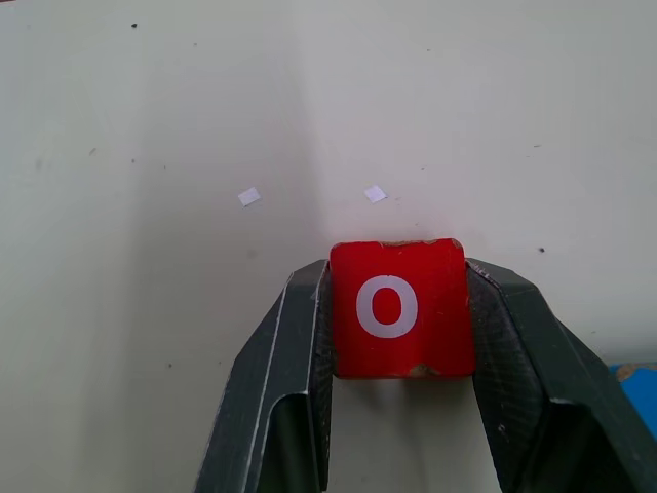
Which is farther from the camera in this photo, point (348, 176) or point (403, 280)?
point (348, 176)

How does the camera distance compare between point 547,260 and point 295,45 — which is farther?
point 295,45

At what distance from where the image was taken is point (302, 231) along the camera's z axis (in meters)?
0.12

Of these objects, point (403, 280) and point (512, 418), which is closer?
point (512, 418)

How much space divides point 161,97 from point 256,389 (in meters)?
0.11

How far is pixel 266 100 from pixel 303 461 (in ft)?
0.35

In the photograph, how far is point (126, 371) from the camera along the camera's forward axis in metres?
0.11

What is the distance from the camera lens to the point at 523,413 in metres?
0.06

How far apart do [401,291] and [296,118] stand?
6.7 cm

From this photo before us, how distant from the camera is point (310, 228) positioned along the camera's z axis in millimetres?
117

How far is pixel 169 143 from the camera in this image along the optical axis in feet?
0.42

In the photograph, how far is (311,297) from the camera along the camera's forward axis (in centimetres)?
7.7

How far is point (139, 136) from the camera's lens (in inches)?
5.12

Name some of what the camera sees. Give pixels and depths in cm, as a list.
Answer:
- blue block [639, 377]: 7.8 cm
- red letter block [399, 305]: 9.2 cm

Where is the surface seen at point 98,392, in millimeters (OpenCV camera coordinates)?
(-59, 38, 104)

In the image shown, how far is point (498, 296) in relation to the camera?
7.5 cm

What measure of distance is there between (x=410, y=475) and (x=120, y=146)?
4.95 inches

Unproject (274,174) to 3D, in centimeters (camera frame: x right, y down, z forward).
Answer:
(-1.5, -2.2, 12.3)
